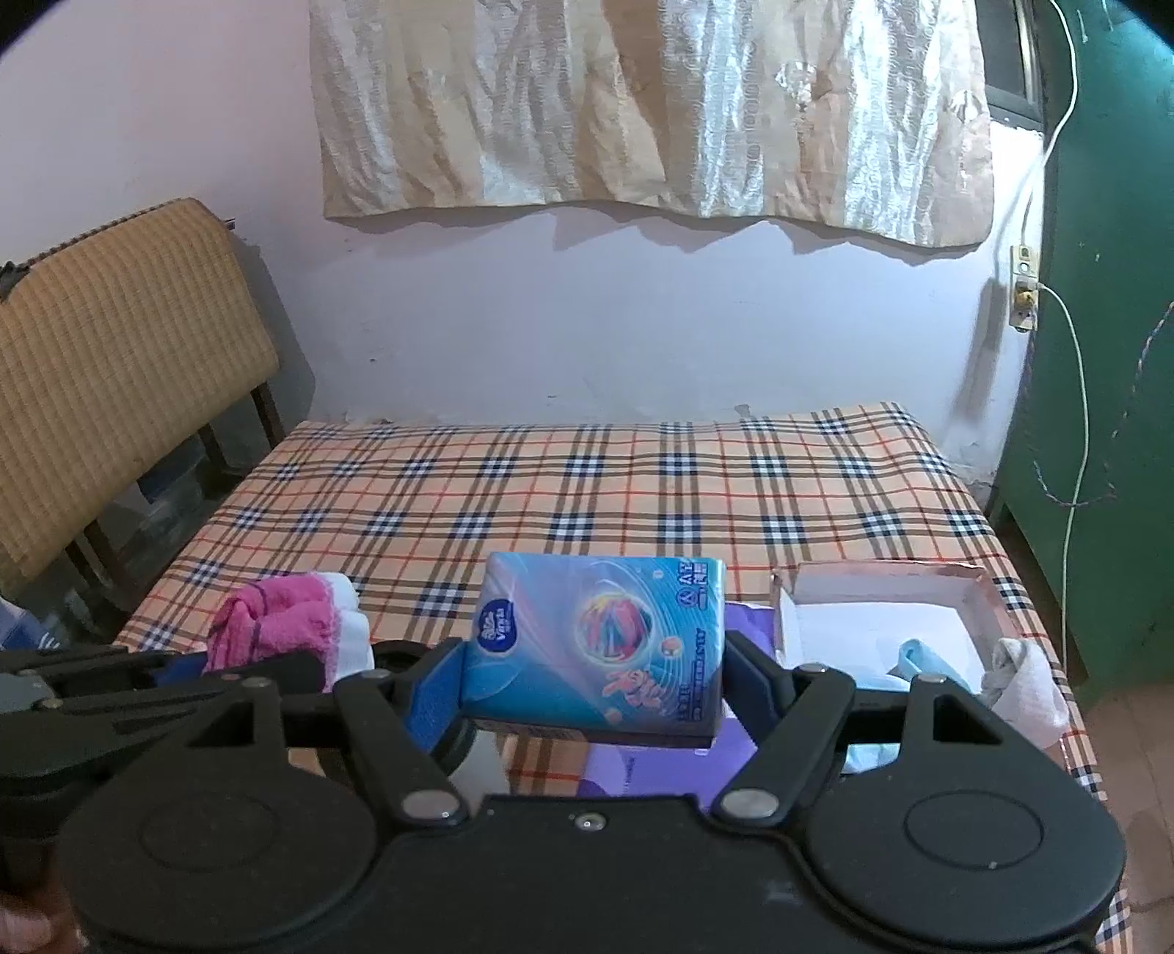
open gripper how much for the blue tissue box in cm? About 6.2 centimetres
